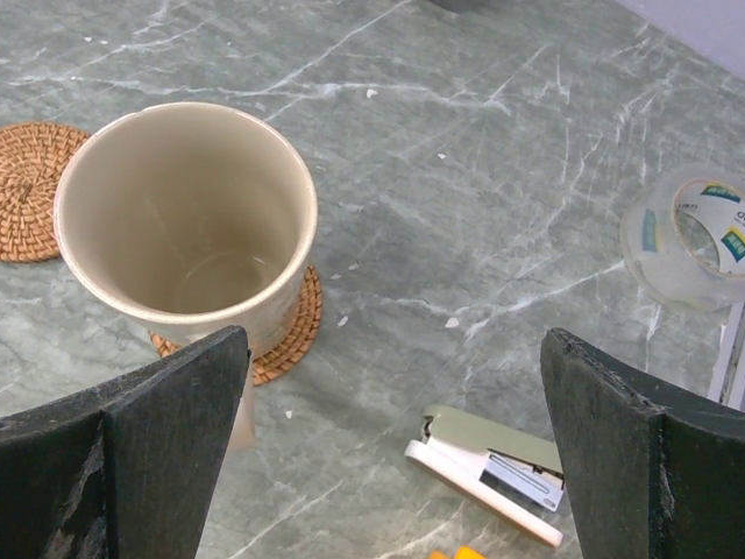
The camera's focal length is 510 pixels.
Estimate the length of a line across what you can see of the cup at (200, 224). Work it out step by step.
Physical size: about 9.1 cm
Opposite edges: (57, 189), (309, 251)
Apparent size = sqrt((309 - 57)^2 + (251 - 189)^2) = 260 px
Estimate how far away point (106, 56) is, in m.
0.364
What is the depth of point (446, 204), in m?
0.383
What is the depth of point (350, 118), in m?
0.390
